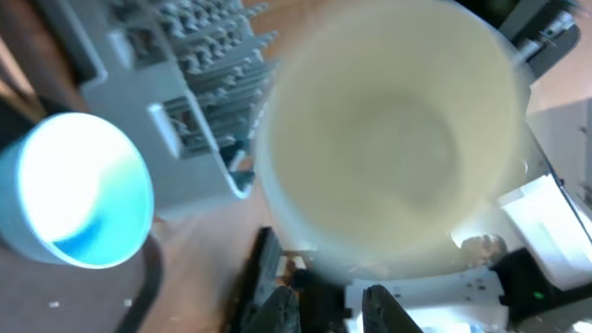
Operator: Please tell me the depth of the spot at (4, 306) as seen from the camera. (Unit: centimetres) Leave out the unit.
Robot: 26.3
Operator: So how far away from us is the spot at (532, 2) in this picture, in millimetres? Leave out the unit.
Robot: 159
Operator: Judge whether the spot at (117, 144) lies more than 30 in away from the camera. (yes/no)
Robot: No
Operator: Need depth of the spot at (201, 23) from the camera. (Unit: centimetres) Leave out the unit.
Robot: 59.4
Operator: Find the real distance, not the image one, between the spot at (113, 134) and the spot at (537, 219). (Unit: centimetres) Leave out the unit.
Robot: 38.9
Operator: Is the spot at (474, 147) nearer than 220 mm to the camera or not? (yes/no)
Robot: Yes
